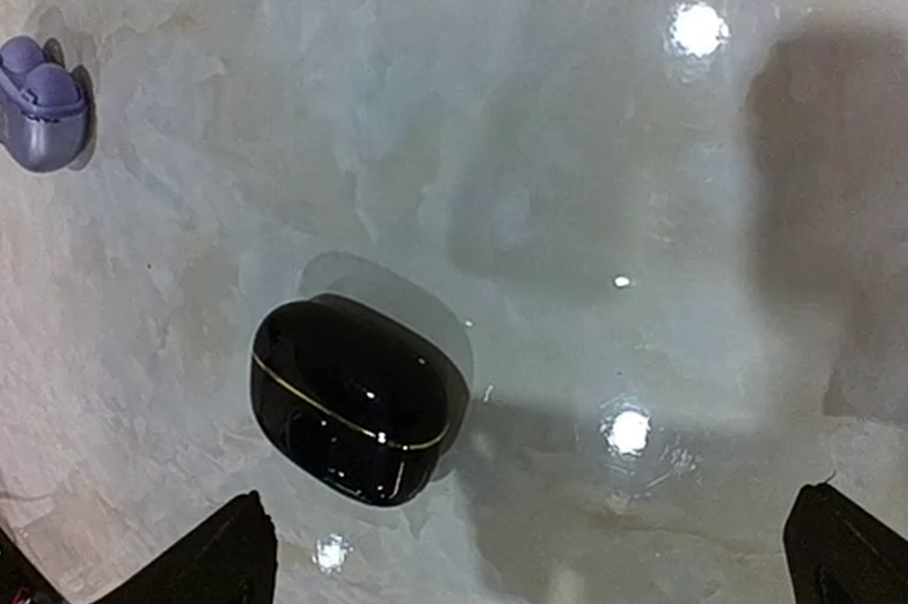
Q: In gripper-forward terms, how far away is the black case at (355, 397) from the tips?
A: Around 3.7 centimetres to go.
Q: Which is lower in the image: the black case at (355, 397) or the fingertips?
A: The fingertips are lower in the image.
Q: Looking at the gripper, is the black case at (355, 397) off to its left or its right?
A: Left, judging by the image.
